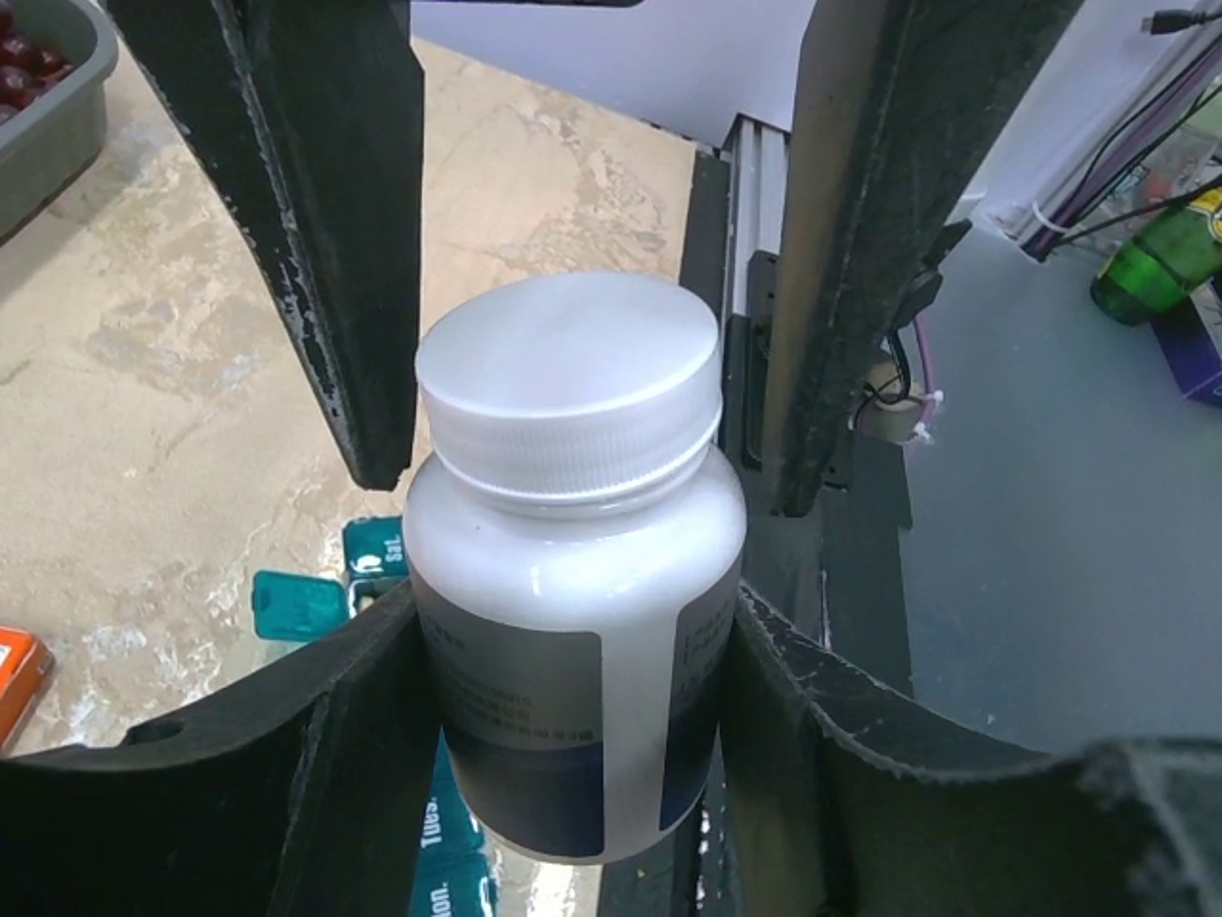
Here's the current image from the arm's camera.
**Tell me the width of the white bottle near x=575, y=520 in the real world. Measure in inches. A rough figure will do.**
2 in.

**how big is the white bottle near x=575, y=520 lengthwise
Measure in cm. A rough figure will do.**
9 cm.

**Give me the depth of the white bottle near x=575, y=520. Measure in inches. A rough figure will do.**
4 in.

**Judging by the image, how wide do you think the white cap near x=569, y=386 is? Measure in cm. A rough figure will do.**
4 cm.

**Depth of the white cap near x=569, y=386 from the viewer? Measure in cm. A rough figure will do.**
8 cm.

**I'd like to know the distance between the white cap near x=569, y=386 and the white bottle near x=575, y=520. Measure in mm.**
16 mm.

